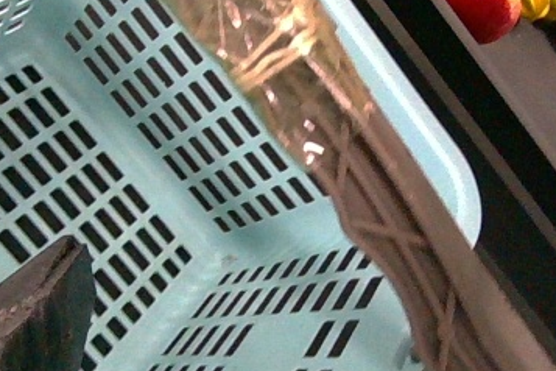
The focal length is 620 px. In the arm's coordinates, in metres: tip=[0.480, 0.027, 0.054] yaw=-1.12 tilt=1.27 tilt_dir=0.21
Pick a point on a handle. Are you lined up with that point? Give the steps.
Handle: pixel (246, 21)
Where the gripper would land if it went straight down: (339, 251)
Error right in the image ≈ -0.030 m
Error up in the image ≈ 0.023 m
Image right, in the arm's axes = (cos(yaw), sin(yaw)) = (cos(-1.12), sin(-1.12)) = (0.436, -0.900)
Image up, in the arm's axes = (-sin(yaw), cos(yaw)) = (0.900, 0.436)
Move = error right × image right + error up × image up = -0.030 × (0.436, -0.900) + 0.023 × (0.900, 0.436) = (0.008, 0.037) m
New position = tip + move = (0.480, 0.027) + (0.008, 0.037) = (0.488, 0.064) m
Length of the move = √(0.008² + 0.037²) = 0.038 m
Lined up (within 0.02 m)? 0.038 ≥ 0.02, so no
